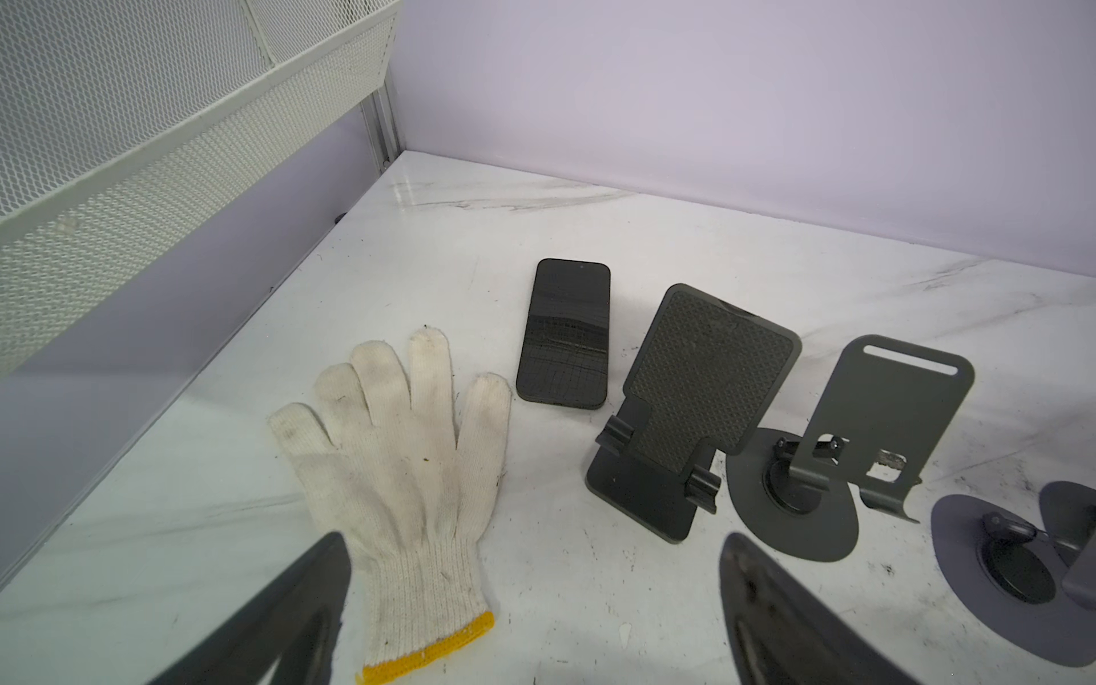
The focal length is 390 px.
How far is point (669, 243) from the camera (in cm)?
41.7
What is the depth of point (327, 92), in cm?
24.1
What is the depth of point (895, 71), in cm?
36.1
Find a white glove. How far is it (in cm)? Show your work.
Pixel: (403, 474)
Edge pixels: (368, 341), (470, 642)
Apparent size = sqrt((470 - 368)^2 + (642 - 341)^2) = 318 px
Physical size ≈ 21.7 cm
Distance from the camera = focal length * physical size / apparent size = 390 * 21.7 / 318 = 26.6 cm
